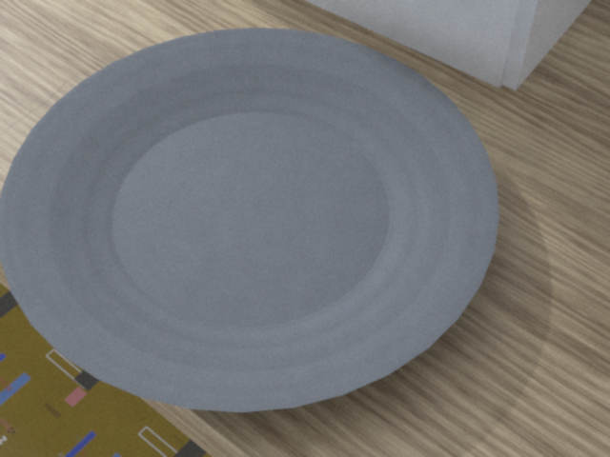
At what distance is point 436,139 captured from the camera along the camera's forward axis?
46.5 centimetres

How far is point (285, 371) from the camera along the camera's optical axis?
0.381 metres

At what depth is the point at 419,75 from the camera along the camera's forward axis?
48.7cm

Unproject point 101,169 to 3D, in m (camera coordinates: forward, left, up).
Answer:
(0.463, 0.106, 0.030)

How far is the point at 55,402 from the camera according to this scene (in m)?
1.123

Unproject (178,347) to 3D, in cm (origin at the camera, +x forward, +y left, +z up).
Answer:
(39.3, 5.6, -5.3)

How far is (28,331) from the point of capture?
3.897 feet

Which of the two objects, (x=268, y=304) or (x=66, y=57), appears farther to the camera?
(x=66, y=57)

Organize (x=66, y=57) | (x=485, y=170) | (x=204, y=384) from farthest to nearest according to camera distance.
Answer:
(x=66, y=57) → (x=485, y=170) → (x=204, y=384)

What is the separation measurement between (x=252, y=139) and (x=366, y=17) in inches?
4.67

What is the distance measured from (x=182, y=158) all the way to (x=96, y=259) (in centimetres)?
7.7

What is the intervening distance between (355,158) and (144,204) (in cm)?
11.3

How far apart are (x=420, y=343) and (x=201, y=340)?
0.098 m

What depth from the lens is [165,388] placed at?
0.370 m

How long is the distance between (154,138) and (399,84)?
0.137m

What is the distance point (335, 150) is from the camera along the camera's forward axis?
0.476 meters

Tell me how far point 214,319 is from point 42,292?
0.079 m

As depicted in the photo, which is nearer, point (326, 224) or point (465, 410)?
point (465, 410)

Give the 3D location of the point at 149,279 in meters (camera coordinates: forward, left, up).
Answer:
(0.424, 0.074, -0.024)

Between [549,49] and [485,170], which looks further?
[549,49]

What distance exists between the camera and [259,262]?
1.412 feet

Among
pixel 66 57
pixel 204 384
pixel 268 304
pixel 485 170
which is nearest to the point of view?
pixel 204 384

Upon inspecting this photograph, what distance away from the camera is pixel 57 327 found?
1.278 ft
